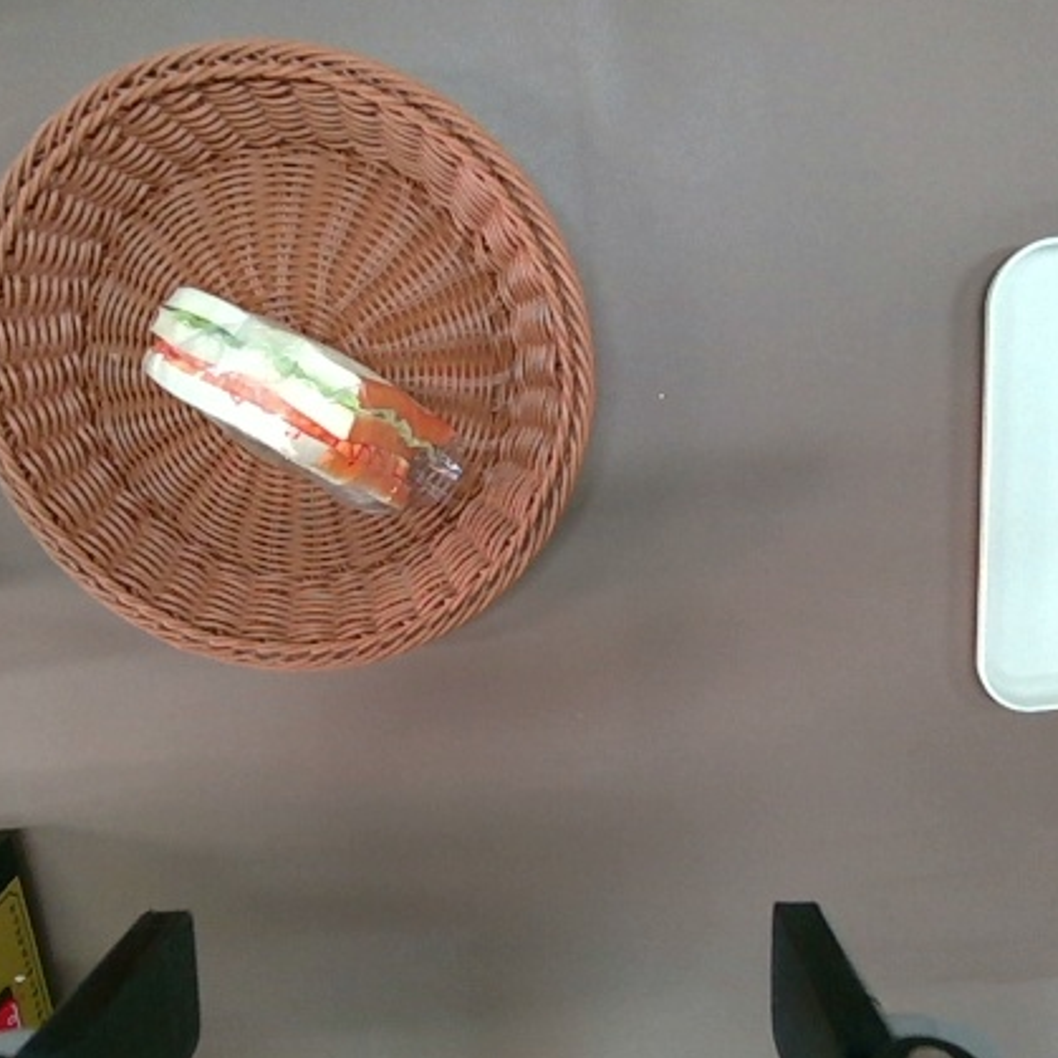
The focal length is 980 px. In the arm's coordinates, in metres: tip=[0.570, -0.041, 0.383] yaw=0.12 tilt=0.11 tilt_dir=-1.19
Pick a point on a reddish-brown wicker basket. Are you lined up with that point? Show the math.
Reddish-brown wicker basket: at (470, 220)
Where the gripper would land: (502, 477)
Error right in the image ≈ -0.013 m
Error up in the image ≈ 0.126 m
Image right, in the arm's axes = (cos(yaw), sin(yaw)) = (cos(0.12), sin(0.12)) = (0.993, 0.120)
Image up, in the arm's axes = (-sin(yaw), cos(yaw)) = (-0.120, 0.993)
Move = error right · image right + error up · image up = -0.013 · (0.993, 0.120) + 0.126 · (-0.120, 0.993) = (-0.028, 0.124) m
New position = tip + move = (0.570, -0.041) + (-0.028, 0.124) = (0.542, 0.083) m
Distance to move = √((-0.028)² + 0.124²) = 0.127 m
Lined up (within 0.02 m)? 0.127 ≥ 0.02, so no
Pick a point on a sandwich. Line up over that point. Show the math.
Sandwich: at (301, 400)
Where the gripper would land: (502, 477)
Error right in the image ≈ -0.083 m
Error up in the image ≈ 0.050 m
Image right, in the arm's axes = (cos(yaw), sin(yaw)) = (cos(0.12), sin(0.12)) = (0.993, 0.120)
Image up, in the arm's axes = (-sin(yaw), cos(yaw)) = (-0.120, 0.993)
Move = error right · image right + error up · image up = -0.083 · (0.993, 0.120) + 0.050 · (-0.120, 0.993) = (-0.088, 0.040) m
New position = tip + move = (0.570, -0.041) + (-0.088, 0.040) = (0.482, -0.001) m
Distance to move = √((-0.088)² + 0.040²) = 0.097 m
Lined up before moving (within 0.02 m)? 0.097 ≥ 0.02, so no
